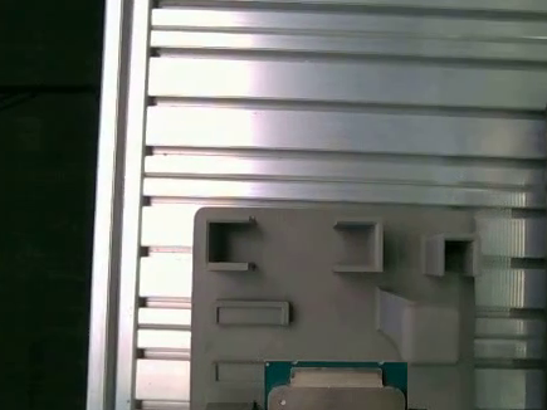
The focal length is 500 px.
Operator: Which is the more faraway one, the spot at pixel (531,102) or the spot at pixel (40,159)? Use a full sentence.
Robot: Looking at the spot at pixel (531,102) and the spot at pixel (40,159), the one further back is the spot at pixel (40,159).
Operator: In this picture, how far from the camera is the spot at pixel (215,78), in meters? Use a full sentence.
Robot: The spot at pixel (215,78) has a depth from the camera of 0.407 meters.
Operator: How far does the camera sit from the spot at pixel (258,184), in meters? Use a full sentence.
Robot: By my estimate, the spot at pixel (258,184) is 0.397 meters from the camera.
